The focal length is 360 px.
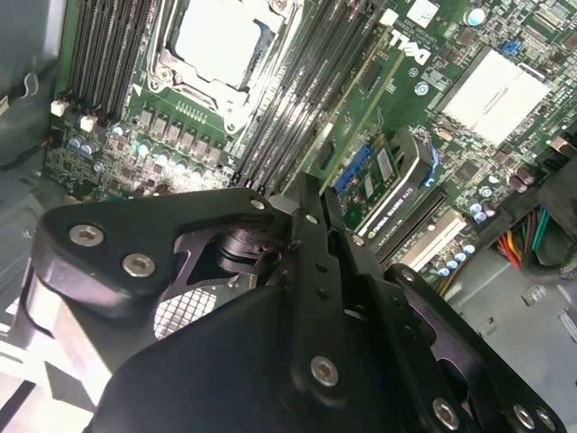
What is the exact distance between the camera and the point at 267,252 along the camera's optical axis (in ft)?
0.403

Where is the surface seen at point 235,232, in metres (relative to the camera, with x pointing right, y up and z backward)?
(-0.016, -0.006, -0.113)

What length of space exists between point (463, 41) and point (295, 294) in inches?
7.52

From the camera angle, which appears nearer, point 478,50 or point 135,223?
point 135,223

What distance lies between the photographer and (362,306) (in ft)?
0.331

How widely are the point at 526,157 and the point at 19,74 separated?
322 millimetres

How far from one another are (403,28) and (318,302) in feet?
0.600

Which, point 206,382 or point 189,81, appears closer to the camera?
point 206,382

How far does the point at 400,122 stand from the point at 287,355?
0.198 metres

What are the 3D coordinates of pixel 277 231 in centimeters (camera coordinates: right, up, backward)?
(-0.3, -0.6, -12.5)

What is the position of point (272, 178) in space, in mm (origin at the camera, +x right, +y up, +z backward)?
(-10, 26, -261)

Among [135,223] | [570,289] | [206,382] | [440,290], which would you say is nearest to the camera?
[206,382]

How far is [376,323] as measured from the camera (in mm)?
90

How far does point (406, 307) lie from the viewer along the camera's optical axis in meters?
0.098

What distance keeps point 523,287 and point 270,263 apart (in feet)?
0.635

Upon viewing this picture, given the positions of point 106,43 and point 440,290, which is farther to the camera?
point 440,290

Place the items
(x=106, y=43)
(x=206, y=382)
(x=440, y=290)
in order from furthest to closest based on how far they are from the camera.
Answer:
(x=440, y=290)
(x=106, y=43)
(x=206, y=382)

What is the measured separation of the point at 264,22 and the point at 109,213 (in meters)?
0.164

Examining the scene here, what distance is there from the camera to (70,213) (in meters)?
0.077

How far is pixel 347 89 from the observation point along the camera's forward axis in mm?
222

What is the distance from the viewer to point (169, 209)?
3.69 inches

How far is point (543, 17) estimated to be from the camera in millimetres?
191

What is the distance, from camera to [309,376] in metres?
0.063
